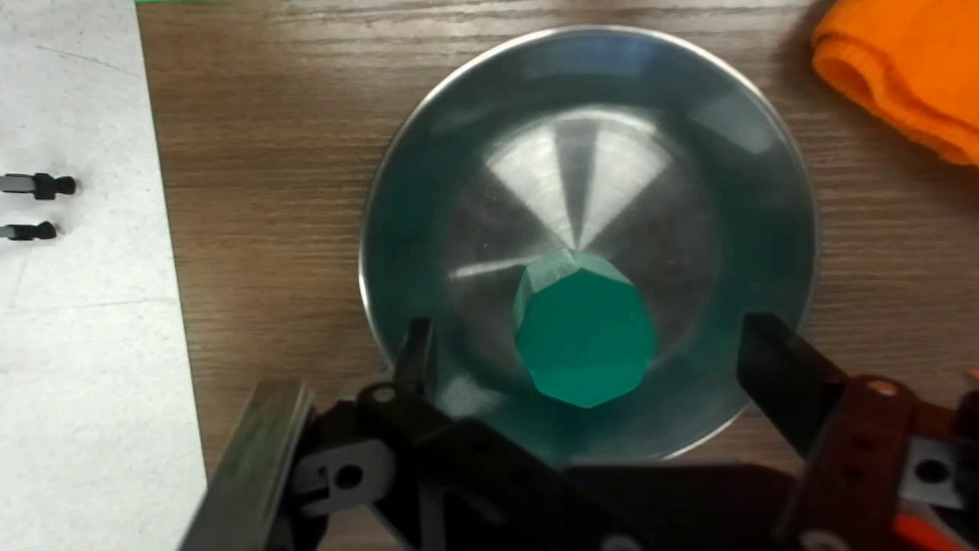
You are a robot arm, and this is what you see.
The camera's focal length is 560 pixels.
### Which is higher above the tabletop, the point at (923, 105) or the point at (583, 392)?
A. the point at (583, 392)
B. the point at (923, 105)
A.

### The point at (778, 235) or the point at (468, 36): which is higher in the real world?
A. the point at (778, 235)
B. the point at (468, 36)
A.

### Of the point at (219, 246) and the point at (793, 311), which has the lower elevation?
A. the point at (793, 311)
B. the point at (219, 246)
B.

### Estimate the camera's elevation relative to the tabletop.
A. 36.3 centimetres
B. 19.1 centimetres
B.

